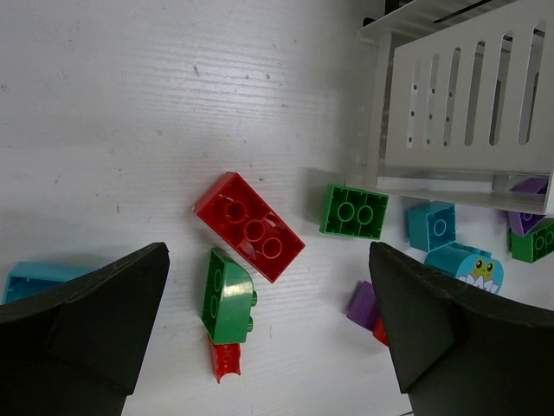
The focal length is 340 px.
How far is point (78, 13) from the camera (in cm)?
16.3
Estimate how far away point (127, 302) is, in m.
0.11
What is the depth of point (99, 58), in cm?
16.9
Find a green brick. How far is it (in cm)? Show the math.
Location: (355, 211)
Edges: (349, 236), (358, 189)
Size in the image = sqrt((358 - 349)^2 + (236 - 189)^2) = 48 px
True size: about 3.2 cm
Distance from the camera = focal length * true size / size in the image = 340 * 3.2 / 48 = 22.7 cm
